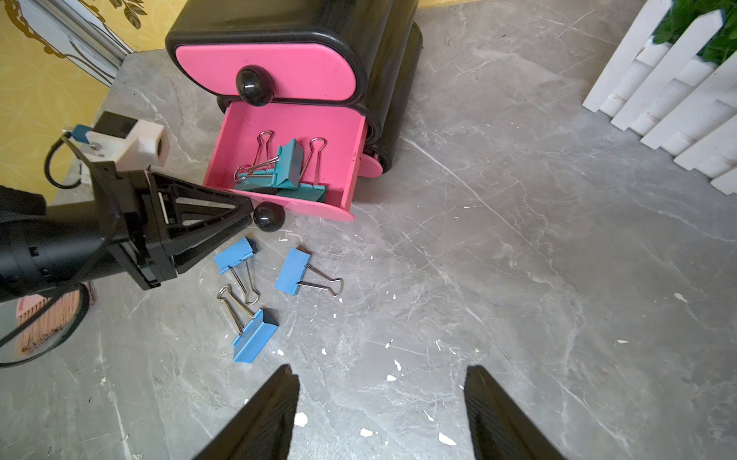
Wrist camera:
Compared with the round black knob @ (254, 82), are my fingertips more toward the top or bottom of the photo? The fingertips are closer to the bottom edge than the round black knob @ (254, 82).
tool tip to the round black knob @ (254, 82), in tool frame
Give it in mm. Estimate: 106 mm left, 96 mm up and 188 mm forward.
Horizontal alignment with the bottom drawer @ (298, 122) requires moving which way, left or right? I'm going with left.
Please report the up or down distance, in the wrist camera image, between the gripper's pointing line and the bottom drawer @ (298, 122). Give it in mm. I'd say 59 mm up.
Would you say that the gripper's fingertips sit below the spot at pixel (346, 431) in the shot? No.
